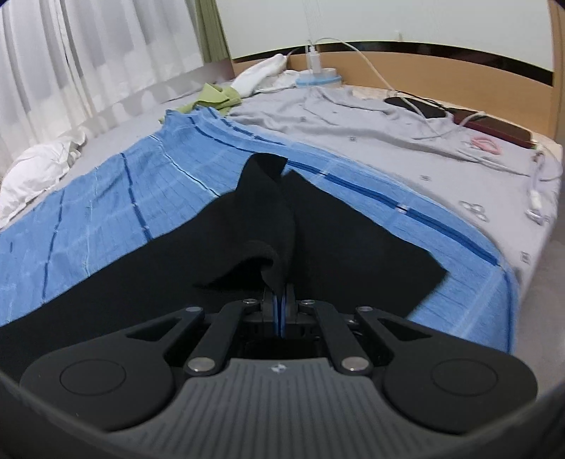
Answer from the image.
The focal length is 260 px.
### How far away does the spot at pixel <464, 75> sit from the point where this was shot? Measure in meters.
About 0.383 m

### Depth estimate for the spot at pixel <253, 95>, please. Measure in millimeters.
About 784 mm

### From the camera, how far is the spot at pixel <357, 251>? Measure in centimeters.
About 18.1 cm

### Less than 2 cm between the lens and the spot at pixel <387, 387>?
Nope

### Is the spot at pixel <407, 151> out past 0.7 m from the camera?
Nope

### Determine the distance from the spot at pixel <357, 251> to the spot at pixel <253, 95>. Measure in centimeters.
About 76.2 cm

